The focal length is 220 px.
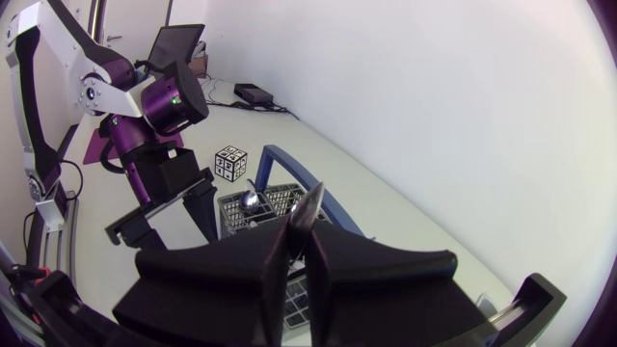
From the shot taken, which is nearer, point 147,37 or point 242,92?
point 242,92

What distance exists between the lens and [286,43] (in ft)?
3.257

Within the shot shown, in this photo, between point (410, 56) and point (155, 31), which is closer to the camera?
point (410, 56)

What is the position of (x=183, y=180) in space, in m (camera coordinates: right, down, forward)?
(-0.116, 0.018, 0.197)

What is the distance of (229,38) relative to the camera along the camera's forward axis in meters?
1.479

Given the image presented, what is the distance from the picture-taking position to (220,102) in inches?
38.77

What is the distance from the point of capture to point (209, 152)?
620 millimetres

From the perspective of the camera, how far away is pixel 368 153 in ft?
2.502

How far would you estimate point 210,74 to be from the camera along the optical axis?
1868mm

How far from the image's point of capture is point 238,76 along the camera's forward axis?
1.437m

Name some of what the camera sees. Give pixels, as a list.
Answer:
- thin metal utensil [308, 209]

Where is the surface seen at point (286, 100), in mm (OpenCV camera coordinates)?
(-64, -309, 1066)

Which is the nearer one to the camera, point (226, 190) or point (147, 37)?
point (226, 190)

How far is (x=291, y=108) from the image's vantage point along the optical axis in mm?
1044

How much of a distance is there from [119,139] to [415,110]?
0.708 meters

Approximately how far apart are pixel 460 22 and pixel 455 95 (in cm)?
22.9

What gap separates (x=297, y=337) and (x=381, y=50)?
2.628 feet

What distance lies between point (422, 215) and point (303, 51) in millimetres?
832
